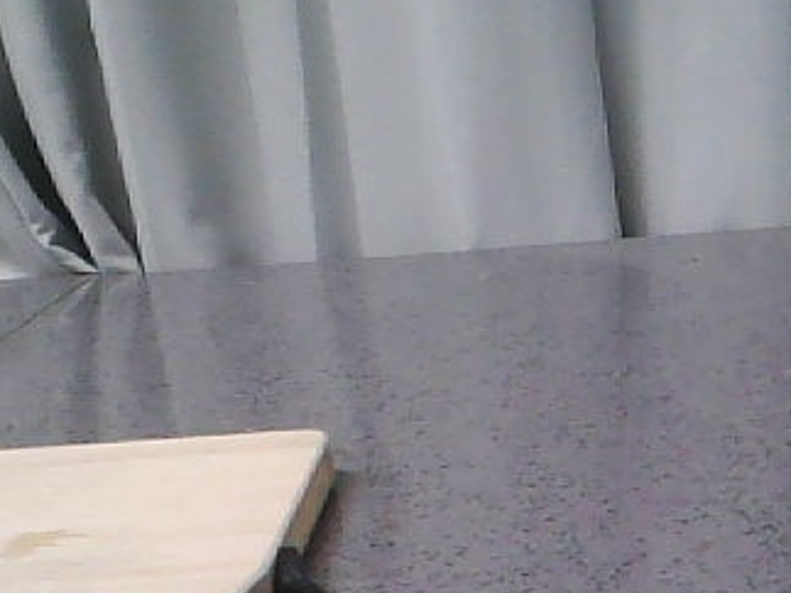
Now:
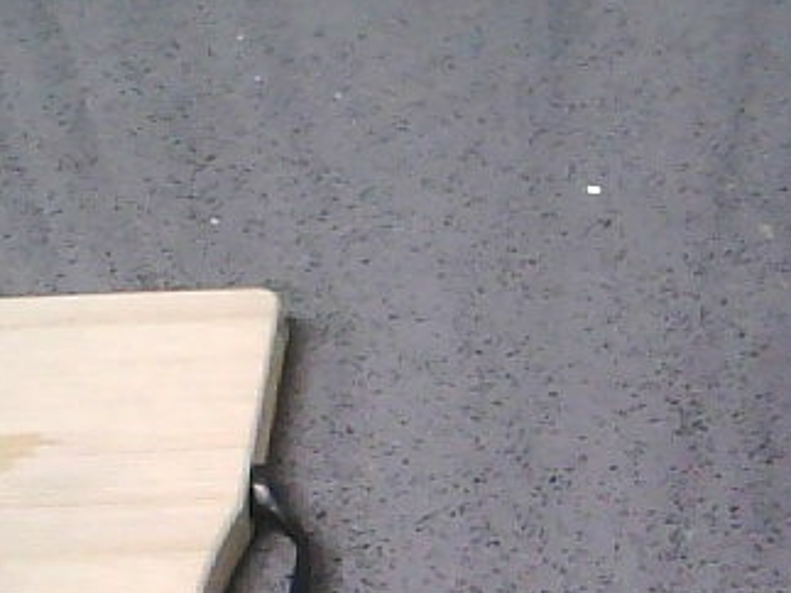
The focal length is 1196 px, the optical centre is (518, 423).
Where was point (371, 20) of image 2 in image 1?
[440, 294]
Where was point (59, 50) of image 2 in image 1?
[152, 323]
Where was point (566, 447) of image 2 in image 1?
[624, 547]
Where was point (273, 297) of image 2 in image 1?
[321, 434]
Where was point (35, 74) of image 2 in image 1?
[126, 338]
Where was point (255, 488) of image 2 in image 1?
[283, 568]
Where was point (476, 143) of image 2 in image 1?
[535, 357]
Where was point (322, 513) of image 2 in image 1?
out of view
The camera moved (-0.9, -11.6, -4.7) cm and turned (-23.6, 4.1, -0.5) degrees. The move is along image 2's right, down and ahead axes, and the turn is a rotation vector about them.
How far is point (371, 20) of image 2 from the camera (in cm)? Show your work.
Match in image 1: (440, 294)
Lens distortion: small
Without the rotation = (440, 294) rotated by (23.6, -4.1, 0.5) degrees = (338, -266)
Parallax in y = -266 - 20 = -286 px
Pixels from centre = -266 - 423 = -689 px
Depth = (focal length * move down - pixels from centre * move ahead) / parallax = (1196 * (-11.6) - (-689) * (-4.7)) / (-286) = (-13873.6 - 3238.3) / (-286) = -17111.9 / (-286) = 59.8 cm
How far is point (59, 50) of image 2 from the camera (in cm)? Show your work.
Match in image 1: (152, 323)
Lens distortion: small
Without the rotation = (152, 323) rotated by (23.6, -4.1, 0.5) degrees = (1, -239)
Parallax in y = -239 - 50 = -289 px
Pixels from centre = -239 - 423 = -662 px
Depth = (focal length * move down - pixels from centre * move ahead) / parallax = (1196 * (-11.6) - (-662) * (-4.7)) / (-289) = (-13873.6 - 3111.4) / (-289) = -16985 / (-289) = 58.8 cm
